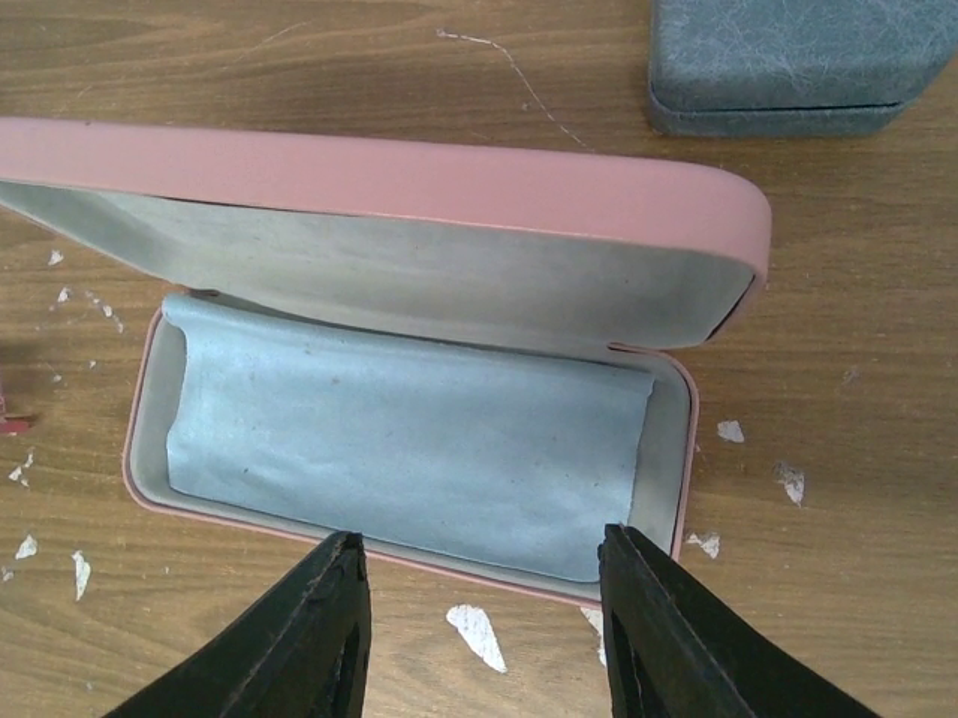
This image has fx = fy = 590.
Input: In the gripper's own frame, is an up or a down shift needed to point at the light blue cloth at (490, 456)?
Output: Down.
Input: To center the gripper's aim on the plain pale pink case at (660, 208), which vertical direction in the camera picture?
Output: Up.
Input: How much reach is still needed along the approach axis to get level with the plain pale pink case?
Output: Roughly 1.9 centimetres.
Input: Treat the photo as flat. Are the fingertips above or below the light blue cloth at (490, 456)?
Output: Below.
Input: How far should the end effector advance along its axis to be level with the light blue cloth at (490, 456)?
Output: Roughly 6.7 centimetres.
